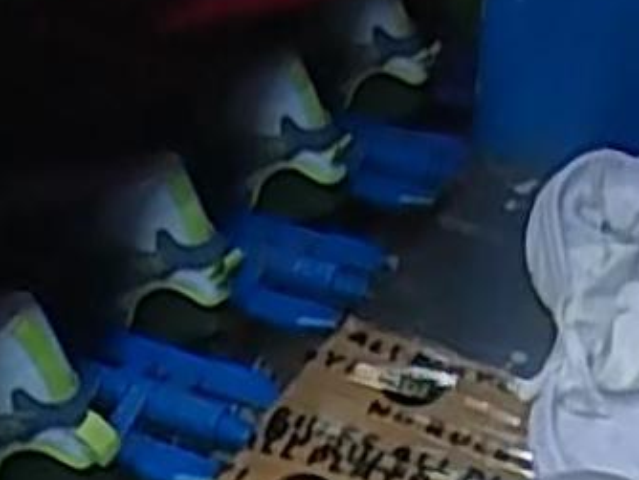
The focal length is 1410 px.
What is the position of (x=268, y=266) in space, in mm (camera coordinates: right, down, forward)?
(-32, 17, 901)

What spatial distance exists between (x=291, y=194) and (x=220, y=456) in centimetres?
22.9

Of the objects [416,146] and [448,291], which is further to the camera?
[416,146]

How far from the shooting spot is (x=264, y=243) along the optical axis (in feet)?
3.032

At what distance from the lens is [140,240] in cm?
81.8

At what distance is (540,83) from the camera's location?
1243mm

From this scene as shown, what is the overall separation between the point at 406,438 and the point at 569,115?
636 millimetres

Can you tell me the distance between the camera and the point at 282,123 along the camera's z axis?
912 mm

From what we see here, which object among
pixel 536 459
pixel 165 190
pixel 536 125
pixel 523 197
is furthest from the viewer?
pixel 536 125

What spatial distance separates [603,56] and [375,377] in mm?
578

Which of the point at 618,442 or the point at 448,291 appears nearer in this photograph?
the point at 618,442

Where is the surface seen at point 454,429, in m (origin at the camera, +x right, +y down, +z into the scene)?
(0.069, 0.096, 0.726)

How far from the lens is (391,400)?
0.745 meters

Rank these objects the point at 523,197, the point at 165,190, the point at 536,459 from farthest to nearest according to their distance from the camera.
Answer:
1. the point at 523,197
2. the point at 165,190
3. the point at 536,459

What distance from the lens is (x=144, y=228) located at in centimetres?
81.3

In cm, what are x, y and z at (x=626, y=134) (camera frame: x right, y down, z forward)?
(29.1, -9.9, 133.1)

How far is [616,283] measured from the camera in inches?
29.43

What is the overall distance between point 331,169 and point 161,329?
0.164 meters

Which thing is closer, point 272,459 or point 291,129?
point 272,459

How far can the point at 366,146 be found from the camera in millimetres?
989

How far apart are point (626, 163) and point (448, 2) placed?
279mm

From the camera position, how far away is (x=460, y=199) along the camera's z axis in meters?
0.899

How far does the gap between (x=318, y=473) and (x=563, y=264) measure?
0.625 feet
